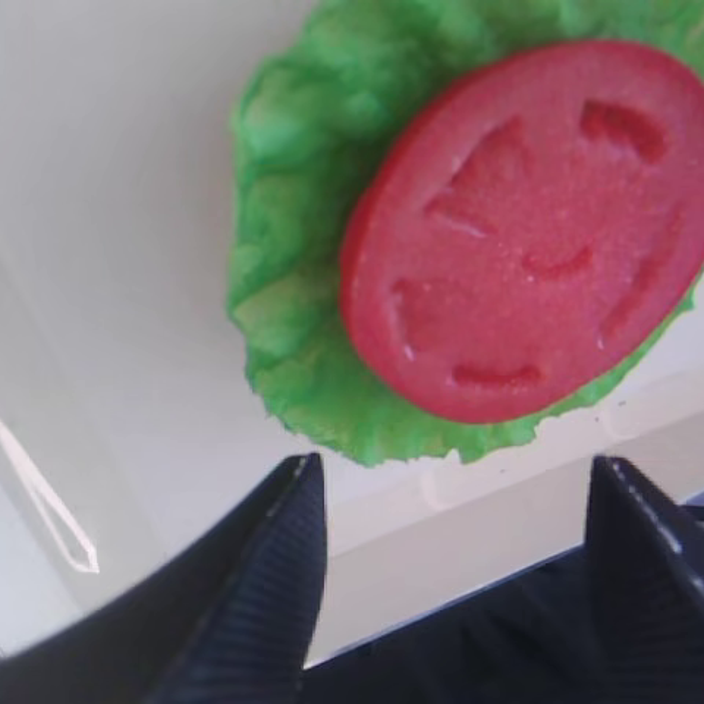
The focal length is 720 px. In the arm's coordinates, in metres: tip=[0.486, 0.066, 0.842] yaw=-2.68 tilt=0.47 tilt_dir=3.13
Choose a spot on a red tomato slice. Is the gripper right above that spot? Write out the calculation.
Red tomato slice: at (541, 213)
Spot straight below the gripper: (398, 390)
Error right in the picture: about 0.032 m
Error up in the picture: about 0.031 m
Picture right, in the arm's axes = (cos(yaw), sin(yaw)) = (cos(-2.68), sin(-2.68)) = (-0.895, -0.445)
Picture up, in the arm's axes = (-sin(yaw), cos(yaw)) = (0.445, -0.895)
Move = error right * picture right + error up * picture up = 0.032 * (-0.895, -0.445) + 0.031 * (0.445, -0.895) = (-0.015, -0.042) m
New position = tip + move = (0.486, 0.066) + (-0.015, -0.042) = (0.471, 0.024) m
Distance to move = sqrt((-0.015)^2 + (-0.042)^2) = 0.045 m
Lined up (within 0.02 m)? 0.045 >= 0.02, so no
